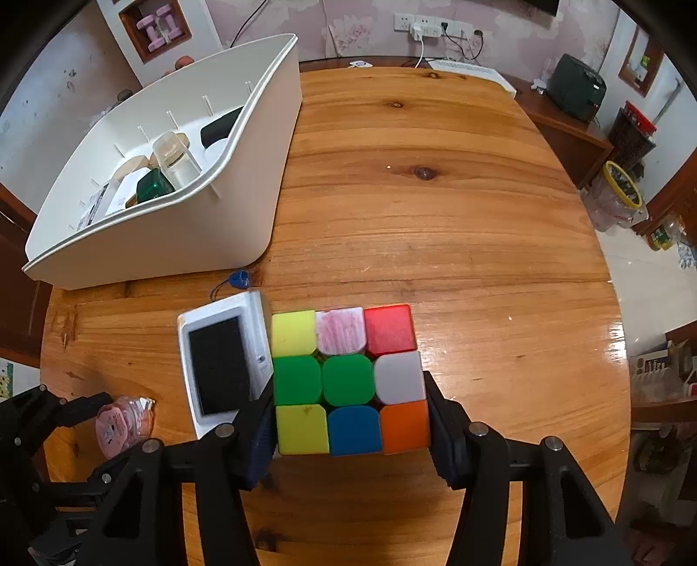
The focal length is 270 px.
the small blue tag at (240,279) depth (from camera) (millimeters):
157
depth at the white bin at (183,227) (millimeters):
105
more distant: the spot at pixel (312,483) or the puzzle cube at (349,377):
spot at pixel (312,483)
the spot at pixel (209,234) depth value (millimeters):
117
the spot at pixel (152,187) observed depth (millimeters):
157
distance from camera to the spot at pixel (447,470) (millimeters):
67
Distance (the white bin at (183,227), the small blue tag at (240,279)) (millimeters):
57
